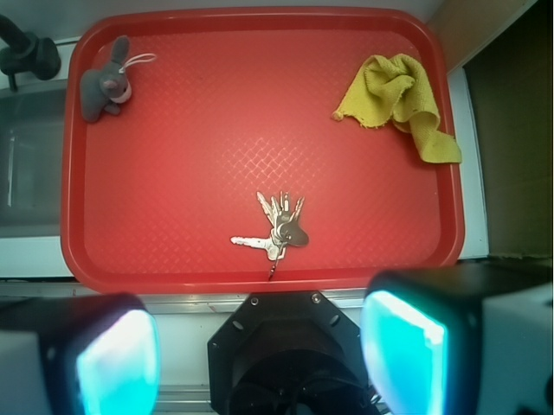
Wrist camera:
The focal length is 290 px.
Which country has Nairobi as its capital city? Kenya
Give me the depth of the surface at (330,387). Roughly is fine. approx. 185 mm
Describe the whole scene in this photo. A red tray with rounded corners sits next to a sink, holding a small grey plush toy, a crumpled yellow cloth and a bunch of metal keys. At the bottom of the view are dark gripper parts with glowing cyan surfaces.
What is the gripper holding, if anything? Nothing
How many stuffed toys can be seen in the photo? There is one stuffed toy.
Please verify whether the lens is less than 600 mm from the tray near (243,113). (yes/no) yes
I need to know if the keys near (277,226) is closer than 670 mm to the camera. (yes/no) yes
